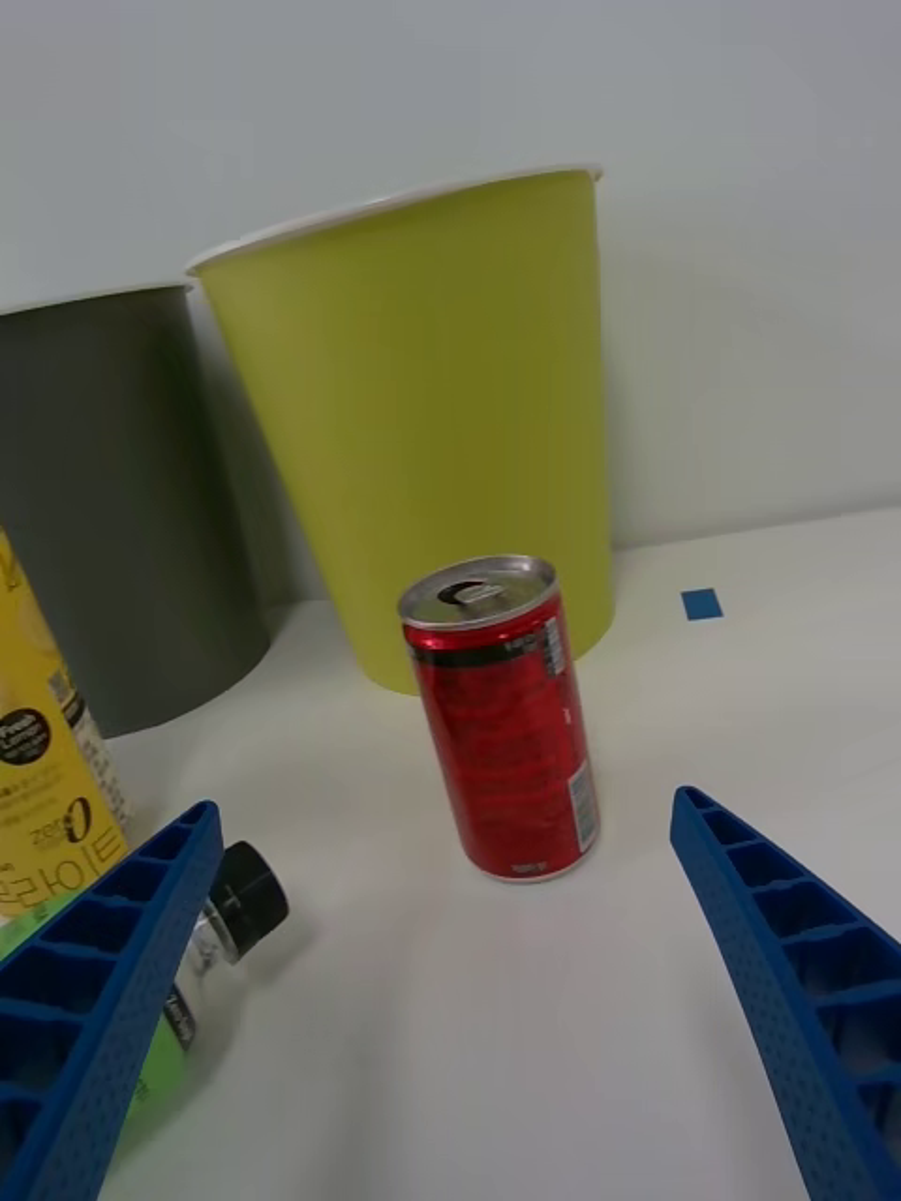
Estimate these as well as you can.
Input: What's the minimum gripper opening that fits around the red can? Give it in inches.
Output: Roughly 1.9 inches.
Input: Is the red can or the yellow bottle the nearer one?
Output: The red can.
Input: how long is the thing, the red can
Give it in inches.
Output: Roughly 4.4 inches.
